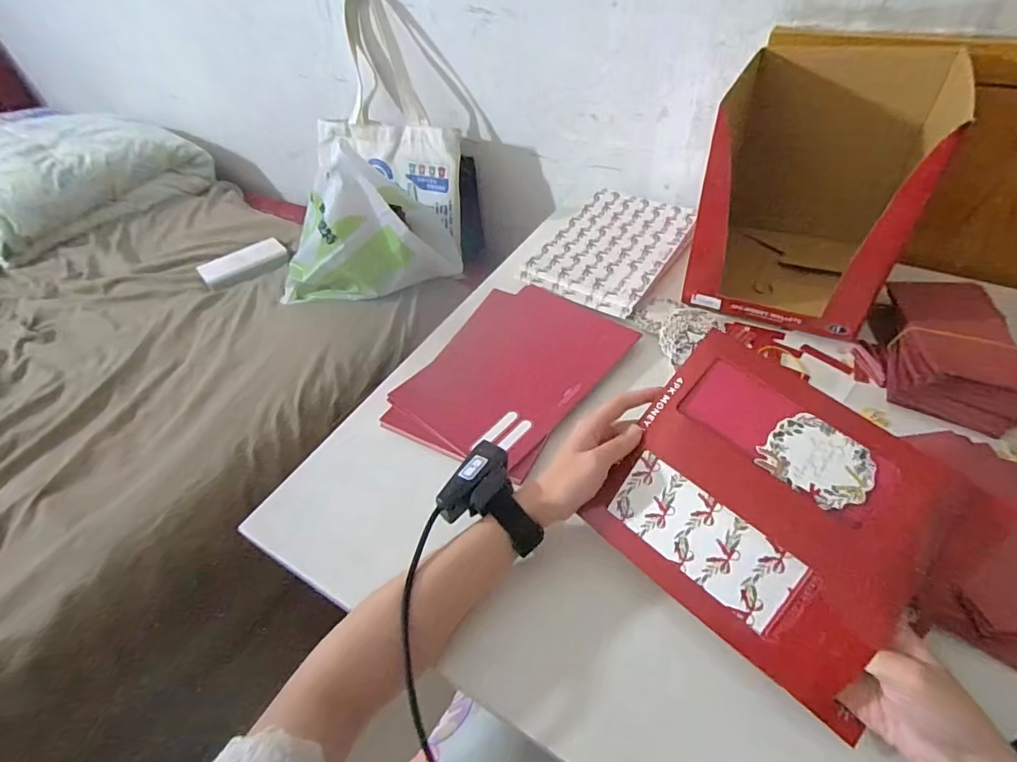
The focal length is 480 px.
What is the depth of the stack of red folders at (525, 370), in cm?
57.0
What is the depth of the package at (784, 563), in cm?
35.6
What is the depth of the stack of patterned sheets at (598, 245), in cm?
72.4
